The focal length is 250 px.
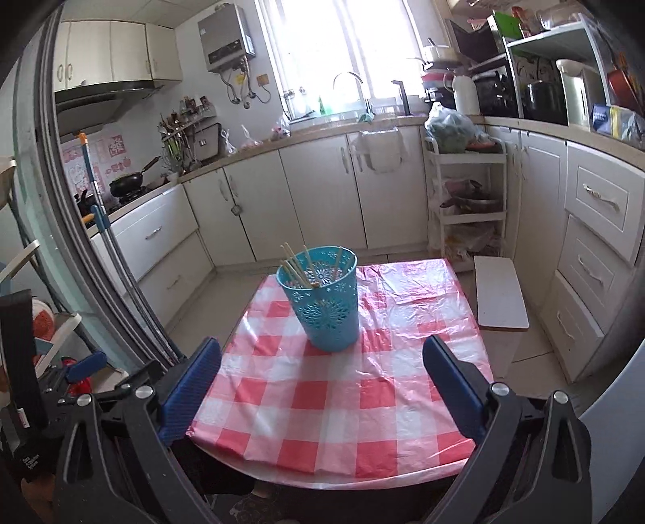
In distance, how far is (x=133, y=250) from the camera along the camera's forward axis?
1003 millimetres

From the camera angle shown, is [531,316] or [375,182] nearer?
[531,316]

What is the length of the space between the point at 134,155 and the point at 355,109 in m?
1.798

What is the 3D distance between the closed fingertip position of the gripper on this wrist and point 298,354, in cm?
34.9

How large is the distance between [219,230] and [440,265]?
1.392 metres

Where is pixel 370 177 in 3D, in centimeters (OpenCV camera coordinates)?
(24.8, -47.7, 120.1)

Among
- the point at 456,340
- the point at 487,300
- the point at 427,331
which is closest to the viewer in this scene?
the point at 456,340

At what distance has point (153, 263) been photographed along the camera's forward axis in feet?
3.766

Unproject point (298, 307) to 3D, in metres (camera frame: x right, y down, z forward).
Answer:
(-0.038, 0.058, 0.385)

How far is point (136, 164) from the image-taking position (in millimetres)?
1468

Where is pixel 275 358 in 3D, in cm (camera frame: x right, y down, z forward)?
(-8.9, 17.1, 45.0)

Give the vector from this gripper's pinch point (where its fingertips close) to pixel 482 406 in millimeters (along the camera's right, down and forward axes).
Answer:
(53, 9, -68)

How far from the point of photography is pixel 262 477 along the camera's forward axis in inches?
10.05

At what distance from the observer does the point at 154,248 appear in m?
1.150

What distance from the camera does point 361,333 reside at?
463 mm

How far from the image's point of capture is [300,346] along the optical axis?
18.40 inches

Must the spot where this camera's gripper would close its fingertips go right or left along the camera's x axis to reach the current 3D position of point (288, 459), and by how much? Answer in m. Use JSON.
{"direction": "left", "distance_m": 0.048}

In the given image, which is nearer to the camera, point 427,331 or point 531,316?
point 427,331

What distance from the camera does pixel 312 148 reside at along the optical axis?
1174 millimetres

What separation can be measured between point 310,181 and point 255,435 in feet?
3.973

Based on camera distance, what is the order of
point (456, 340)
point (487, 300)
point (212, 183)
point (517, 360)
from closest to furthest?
point (456, 340)
point (487, 300)
point (517, 360)
point (212, 183)

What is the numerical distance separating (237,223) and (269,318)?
1099 mm

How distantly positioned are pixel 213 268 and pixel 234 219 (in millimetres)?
470

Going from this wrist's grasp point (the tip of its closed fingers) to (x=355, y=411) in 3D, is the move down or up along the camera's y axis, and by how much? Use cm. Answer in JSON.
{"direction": "down", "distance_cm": 17.5}

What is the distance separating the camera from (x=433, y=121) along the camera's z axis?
831 mm

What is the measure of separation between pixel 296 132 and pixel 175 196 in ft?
3.043

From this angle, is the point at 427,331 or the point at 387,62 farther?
the point at 387,62
